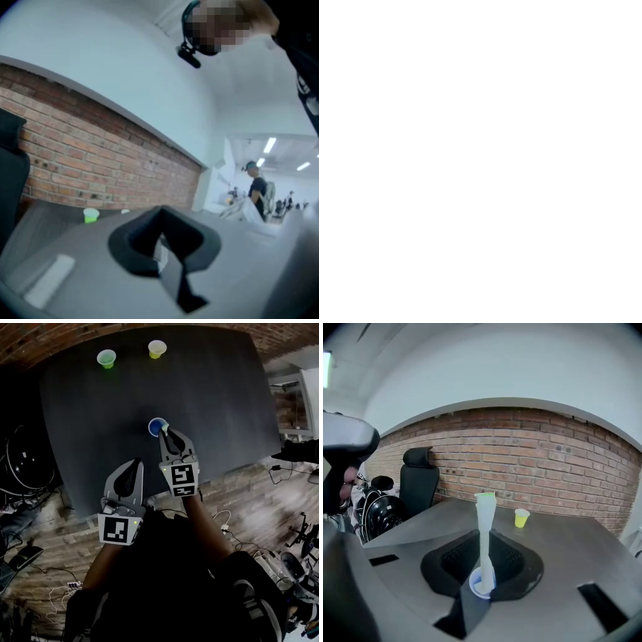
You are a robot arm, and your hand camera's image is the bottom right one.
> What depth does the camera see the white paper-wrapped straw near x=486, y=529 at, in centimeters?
10.3 cm
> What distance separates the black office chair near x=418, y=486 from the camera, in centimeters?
63.2 cm
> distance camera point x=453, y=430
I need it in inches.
24.8 in
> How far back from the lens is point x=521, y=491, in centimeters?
56.5 cm
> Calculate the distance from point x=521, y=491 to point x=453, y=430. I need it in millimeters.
646 mm
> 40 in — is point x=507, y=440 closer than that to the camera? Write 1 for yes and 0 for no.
1
